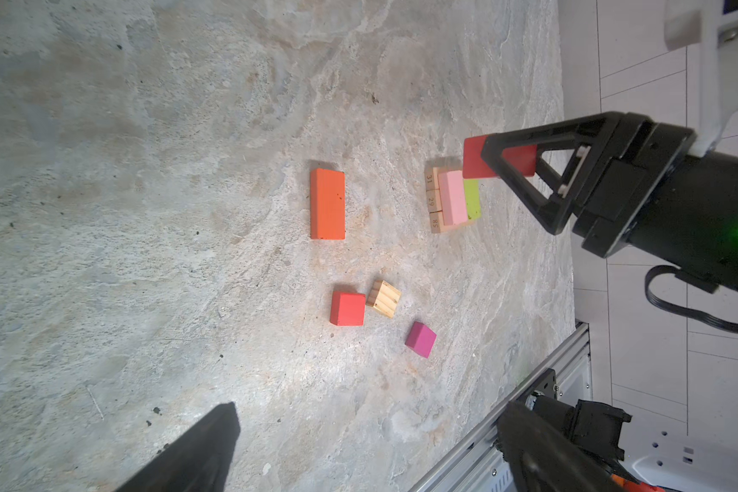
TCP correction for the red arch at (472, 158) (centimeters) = right: 9.5, up: 4.6
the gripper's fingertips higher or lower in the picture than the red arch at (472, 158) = lower
